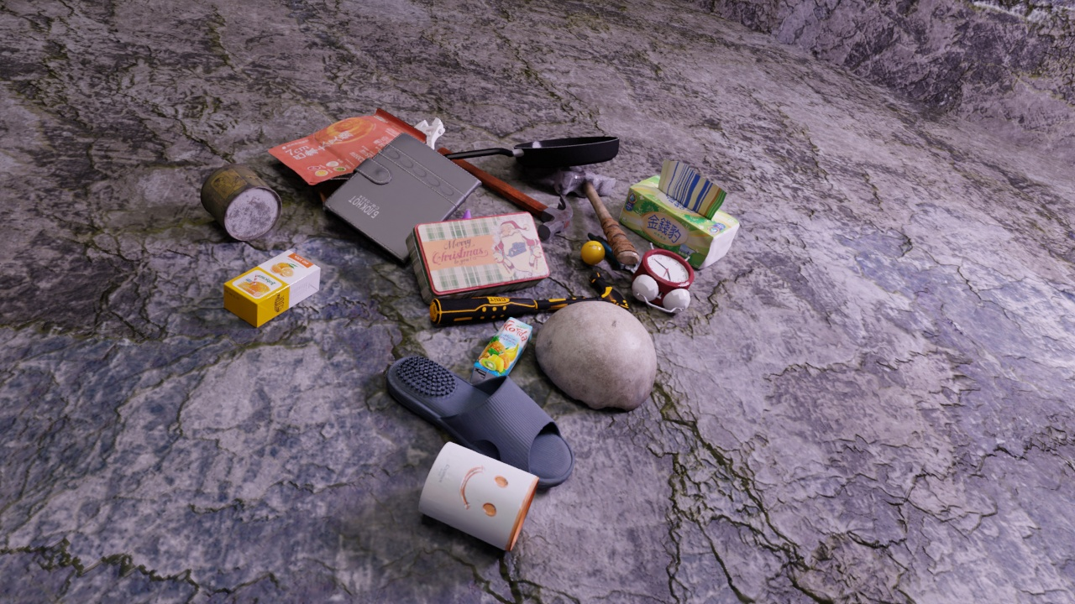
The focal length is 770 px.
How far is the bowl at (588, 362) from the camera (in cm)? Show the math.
Opposite edges: (535, 355), (656, 355)
Actual size ≈ 16.6 cm
Apparent size = 656 − 535 = 121 px
Distance = focal length × actual size ÷ apparent size = 770 × 16.6 ÷ 121 = 105.6 cm
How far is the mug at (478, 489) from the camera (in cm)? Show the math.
Opposite edges: (427, 475), (526, 515)
Actual size ≈ 11.2 cm
Apparent size = √((526 − 427)² + (515 − 475)²) = 107 px
Distance = focal length × actual size ÷ apparent size = 770 × 11.2 ÷ 107 = 80.6 cm
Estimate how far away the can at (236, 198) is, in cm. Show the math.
Opposite edges: (212, 173), (270, 230)
Actual size ≈ 12.0 cm
Apparent size = √((270 − 212)² + (230 − 173)²) = 81 px
Distance = focal length × actual size ÷ apparent size = 770 × 12.0 ÷ 81 = 114.1 cm
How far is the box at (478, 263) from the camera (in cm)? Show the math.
Opposite edges: (412, 265), (541, 245)
Actual size ≈ 19.6 cm
Apparent size = √((541 − 412)² + (265 − 245)²) = 131 px
Distance = focal length × actual size ÷ apparent size = 770 × 19.6 ÷ 131 = 115.2 cm
